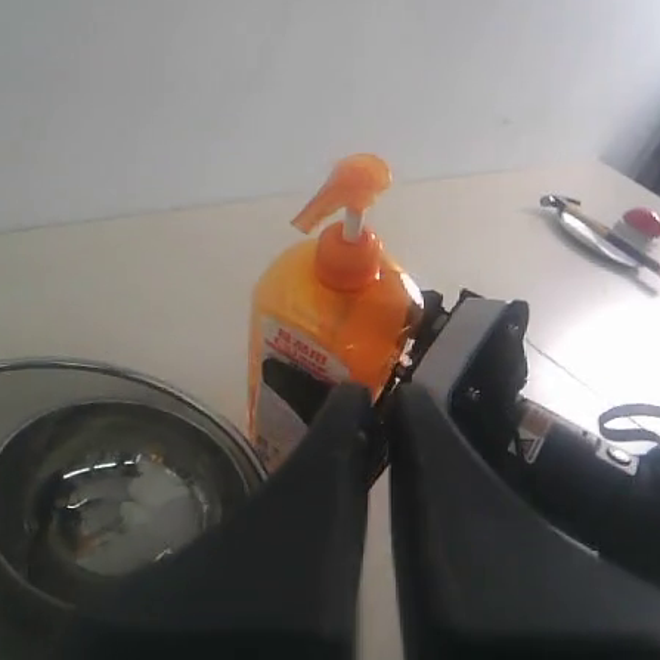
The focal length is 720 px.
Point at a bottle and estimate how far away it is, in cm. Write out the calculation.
Pixel: (335, 309)
Endpoints: (260, 278), (399, 356)
Apparent size = √((399 − 260)² + (356 − 278)²) = 159 px
Real size ≈ 9.4 cm
Depth = focal length × real size ÷ apparent size = 720 × 9.4 ÷ 159 = 42.6 cm
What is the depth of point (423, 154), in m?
1.144
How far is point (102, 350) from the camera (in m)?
0.578
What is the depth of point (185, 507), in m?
0.429
